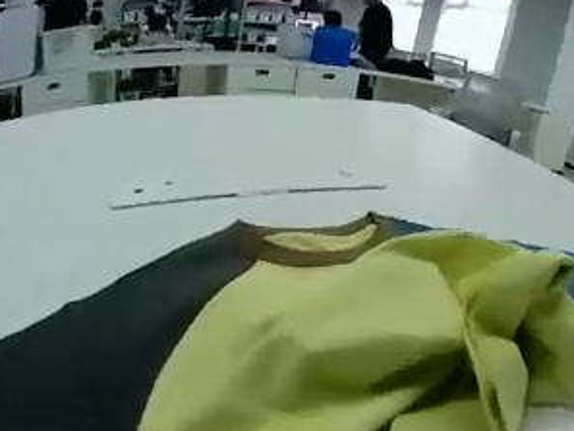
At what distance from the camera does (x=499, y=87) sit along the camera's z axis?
8.367ft

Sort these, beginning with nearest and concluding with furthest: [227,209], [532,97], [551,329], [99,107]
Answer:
1. [551,329]
2. [227,209]
3. [99,107]
4. [532,97]

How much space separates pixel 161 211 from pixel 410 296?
0.243m

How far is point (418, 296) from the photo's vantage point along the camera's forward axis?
0.642ft

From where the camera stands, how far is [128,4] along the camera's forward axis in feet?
16.741

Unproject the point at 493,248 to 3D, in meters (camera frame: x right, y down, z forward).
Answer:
(0.116, 0.016, 0.209)

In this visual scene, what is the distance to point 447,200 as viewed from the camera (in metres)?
0.425

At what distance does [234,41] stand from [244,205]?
5476 mm

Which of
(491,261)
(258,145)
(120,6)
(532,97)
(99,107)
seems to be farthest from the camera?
(120,6)

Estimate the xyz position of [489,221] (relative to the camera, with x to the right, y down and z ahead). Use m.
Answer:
(0.208, 0.001, 0.385)

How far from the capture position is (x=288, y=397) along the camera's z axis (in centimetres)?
16.1

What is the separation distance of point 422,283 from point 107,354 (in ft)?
0.568

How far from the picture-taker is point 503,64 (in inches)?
153.32

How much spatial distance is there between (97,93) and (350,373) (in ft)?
8.307

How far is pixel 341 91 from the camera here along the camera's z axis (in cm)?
237.8

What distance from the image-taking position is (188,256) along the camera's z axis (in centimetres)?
27.8

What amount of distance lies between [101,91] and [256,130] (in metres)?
2.209

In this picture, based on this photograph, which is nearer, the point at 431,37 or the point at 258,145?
the point at 258,145

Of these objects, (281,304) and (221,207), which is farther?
(221,207)

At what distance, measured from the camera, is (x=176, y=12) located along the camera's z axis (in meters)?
5.296

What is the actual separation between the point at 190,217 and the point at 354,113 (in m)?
0.566

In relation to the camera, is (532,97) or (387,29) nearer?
(387,29)

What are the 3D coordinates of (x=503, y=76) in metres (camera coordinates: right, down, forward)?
(2.257, -1.661, 3.908)
